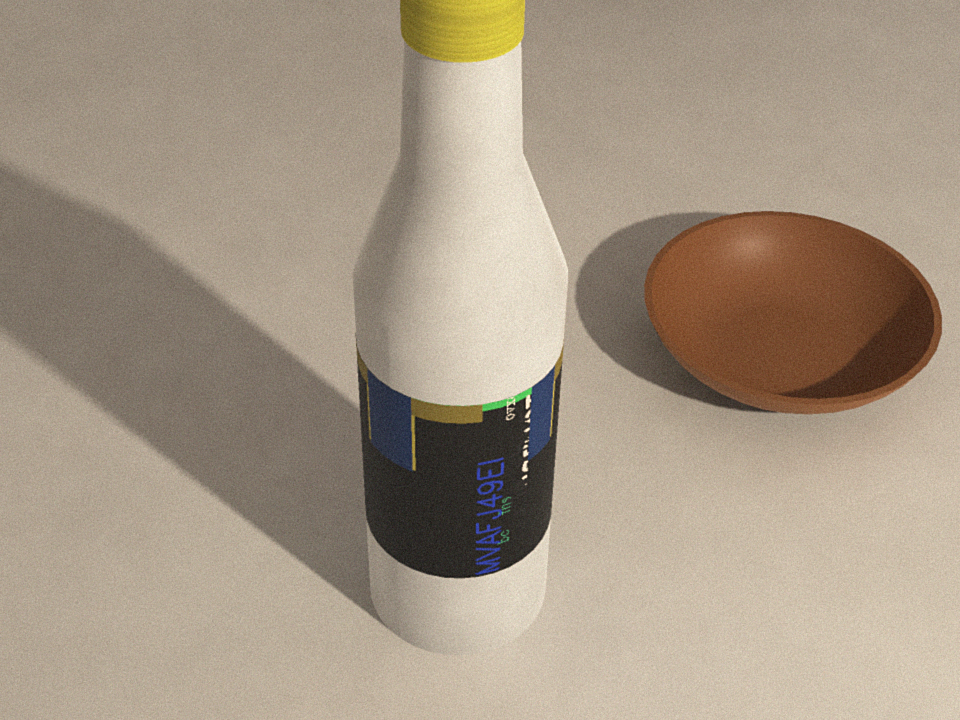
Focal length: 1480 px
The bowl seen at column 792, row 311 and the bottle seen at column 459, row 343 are 10.0 inches apart.
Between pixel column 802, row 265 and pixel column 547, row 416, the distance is 8.9 inches.
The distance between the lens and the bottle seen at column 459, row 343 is 15.3 inches.
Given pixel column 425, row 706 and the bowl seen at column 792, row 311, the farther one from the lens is the bowl seen at column 792, row 311.
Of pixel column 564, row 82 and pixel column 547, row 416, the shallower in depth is pixel column 547, row 416.
